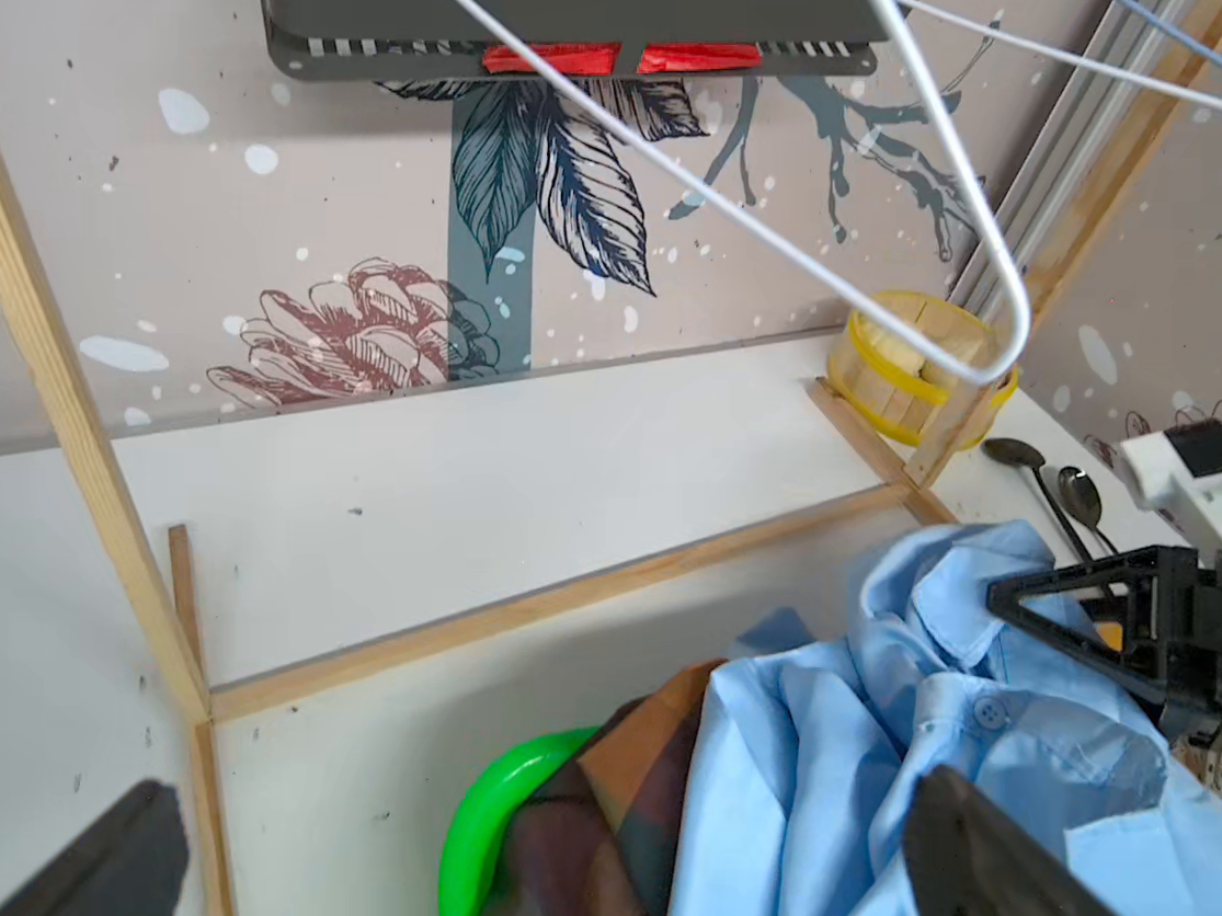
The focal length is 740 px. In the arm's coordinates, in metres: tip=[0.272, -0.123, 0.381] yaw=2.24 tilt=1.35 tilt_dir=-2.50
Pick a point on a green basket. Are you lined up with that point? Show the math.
Green basket: at (532, 763)
Spot straight below the gripper: below the image
Offset right in the image ≈ 0.035 m
Offset up in the image ≈ 0.133 m
Image right, in the arm's axes = (cos(yaw), sin(yaw)) = (cos(2.24), sin(2.24)) = (-0.620, 0.784)
Image up, in the arm's axes = (-sin(yaw), cos(yaw)) = (-0.784, -0.620)
Move = offset right × image right + offset up × image up = 0.035 × (-0.620, 0.784) + 0.133 × (-0.784, -0.620) = (-0.126, -0.055) m
Goal = tip + move = (0.272, -0.123) + (-0.126, -0.055) = (0.146, -0.178) m
Distance to move = √((-0.126)² + (-0.055)²) = 0.137 m
Lined up (within 0.02 m)? 0.137 ≥ 0.02, so no
